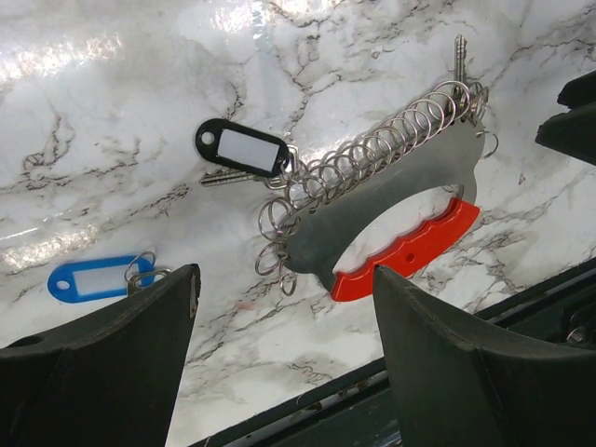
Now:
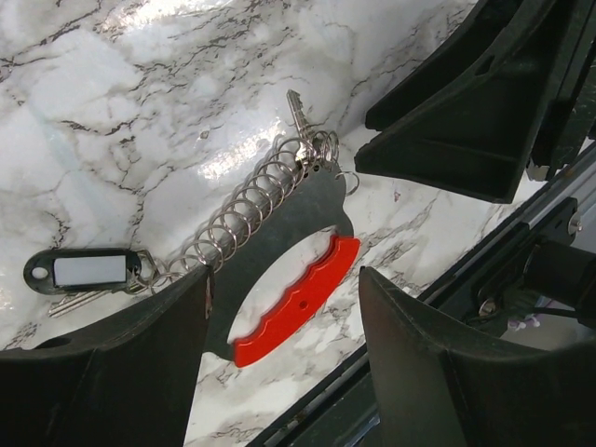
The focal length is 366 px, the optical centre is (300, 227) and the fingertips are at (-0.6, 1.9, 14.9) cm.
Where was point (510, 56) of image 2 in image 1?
out of view
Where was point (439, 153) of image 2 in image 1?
out of view
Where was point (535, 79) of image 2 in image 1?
out of view
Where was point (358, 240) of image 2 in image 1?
[478, 210]
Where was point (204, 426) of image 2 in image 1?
[285, 352]
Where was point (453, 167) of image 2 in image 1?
out of view
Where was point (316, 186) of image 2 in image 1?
[457, 138]
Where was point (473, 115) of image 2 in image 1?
out of view
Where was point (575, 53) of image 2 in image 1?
out of view
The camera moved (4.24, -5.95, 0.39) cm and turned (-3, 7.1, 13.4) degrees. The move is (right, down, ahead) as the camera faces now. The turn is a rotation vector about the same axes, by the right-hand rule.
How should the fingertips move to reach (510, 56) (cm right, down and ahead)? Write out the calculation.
In image 1: out of view, so can't triangulate
Depth ≈ 13.9 cm
Right of the camera ≈ 8.1 cm
Down from the camera ≈ -6.6 cm
Offset = (right, down, depth) − fingertips = (8.1, -6.6, 13.9) − (-0.6, 1.9, 14.9) = (8.7, -8.5, -1.0) cm
Would closing now pinch that exact spot? no
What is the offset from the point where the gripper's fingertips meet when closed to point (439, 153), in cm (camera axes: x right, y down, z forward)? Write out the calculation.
In image 1: out of view, so can't triangulate
Depth ≈ 18.3 cm
Right of the camera = (x − centre x) × depth ÷ focal length = (439 − 300) × 18.3 ÷ 366 = 7.0 cm
Down from the camera = (y − centre y) × depth ÷ focal length = (153 − 227) × 18.3 ÷ 366 = -3.7 cm
Offset = (right, down, depth) − fingertips = (7.0, -3.7, 18.3) − (-0.6, 1.9, 14.9) = (7.6, -5.6, 3.4) cm
Would closing now pinch that exact spot? no
